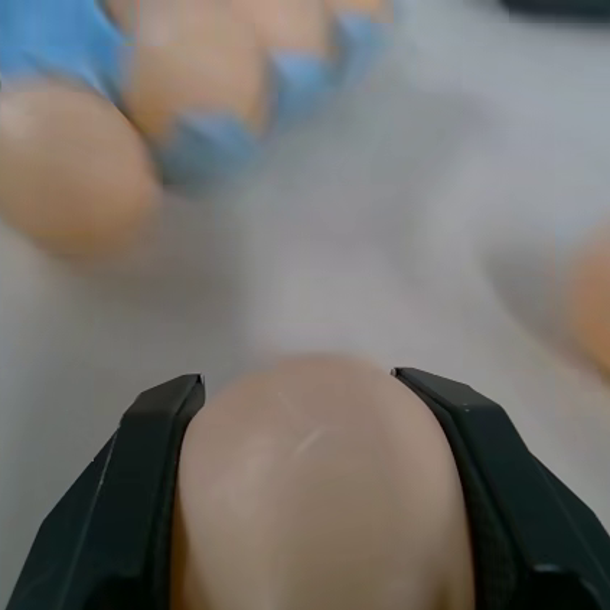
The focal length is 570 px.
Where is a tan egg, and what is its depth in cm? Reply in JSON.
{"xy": [325, 570], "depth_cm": 5.8}
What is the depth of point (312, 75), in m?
0.182
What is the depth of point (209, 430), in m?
0.071
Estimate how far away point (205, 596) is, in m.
0.060
